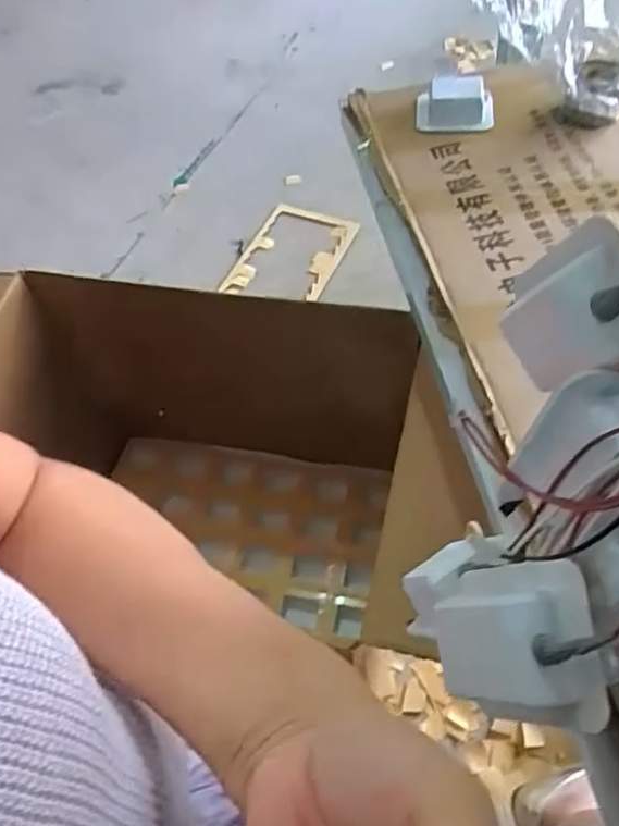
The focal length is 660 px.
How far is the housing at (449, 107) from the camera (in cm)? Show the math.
Opposite edges: (416, 103), (493, 103)
Real size ≈ 8.2 cm
Size in pixels = 493 − 416 = 77 px
Distance from the camera = focal length × real size / size in pixels = 660 × 8.2 / 77 = 70.3 cm
